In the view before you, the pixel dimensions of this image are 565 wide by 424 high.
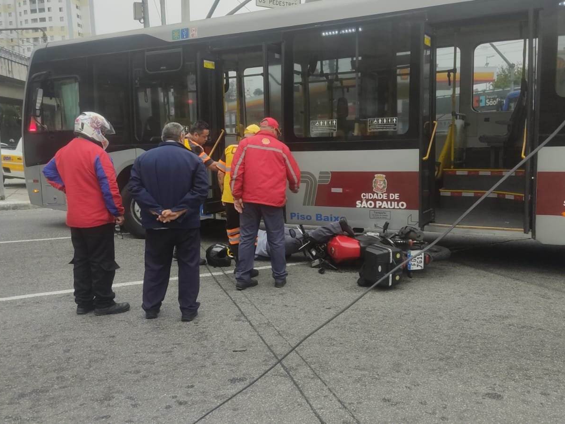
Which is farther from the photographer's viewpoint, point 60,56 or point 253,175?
point 60,56

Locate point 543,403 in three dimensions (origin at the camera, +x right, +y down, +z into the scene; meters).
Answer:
(1.52, 1.12, 3.18)

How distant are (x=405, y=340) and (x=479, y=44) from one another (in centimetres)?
577

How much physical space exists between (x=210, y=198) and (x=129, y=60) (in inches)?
102

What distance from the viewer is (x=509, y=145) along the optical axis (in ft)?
27.0

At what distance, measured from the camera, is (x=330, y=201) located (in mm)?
7102

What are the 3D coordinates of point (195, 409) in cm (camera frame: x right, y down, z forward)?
(-51, 116, 317)

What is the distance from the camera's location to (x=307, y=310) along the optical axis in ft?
16.5

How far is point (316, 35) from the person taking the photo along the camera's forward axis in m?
7.02

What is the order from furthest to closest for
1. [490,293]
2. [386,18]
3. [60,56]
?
[60,56]
[386,18]
[490,293]

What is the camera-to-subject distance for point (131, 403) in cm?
325

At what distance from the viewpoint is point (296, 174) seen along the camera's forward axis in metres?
5.94

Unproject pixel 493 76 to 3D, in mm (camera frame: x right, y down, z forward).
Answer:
(3274, -2111, 8491)

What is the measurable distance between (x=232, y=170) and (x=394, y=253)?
193 centimetres

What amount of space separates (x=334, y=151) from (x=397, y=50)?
1448 mm

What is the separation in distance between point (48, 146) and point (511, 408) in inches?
349

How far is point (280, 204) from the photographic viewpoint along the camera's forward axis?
584 centimetres

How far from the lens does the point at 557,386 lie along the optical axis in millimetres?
3399

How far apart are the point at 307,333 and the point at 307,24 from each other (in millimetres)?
4316

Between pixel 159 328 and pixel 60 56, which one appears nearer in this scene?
pixel 159 328

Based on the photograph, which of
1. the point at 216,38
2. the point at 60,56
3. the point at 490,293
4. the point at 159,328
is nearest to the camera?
the point at 159,328

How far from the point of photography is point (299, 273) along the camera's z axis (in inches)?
257
